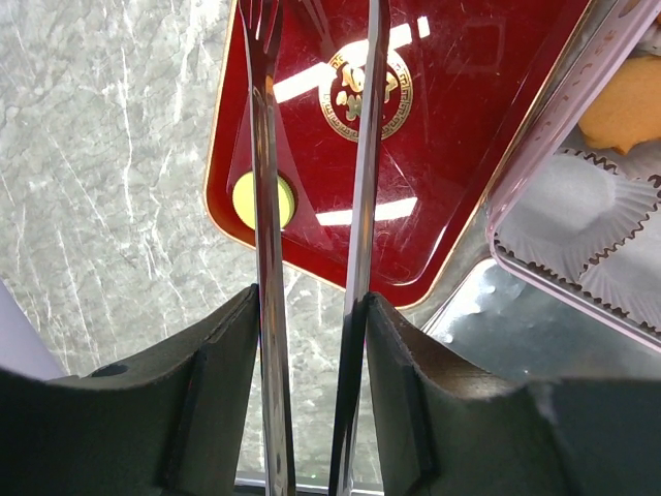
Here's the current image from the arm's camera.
If this image were spun half a turn, would the gripper appear right of the orange cookie @ 623,119? yes
Would a small move of the gripper to the camera's left take it farther from the orange cookie @ 623,119? yes
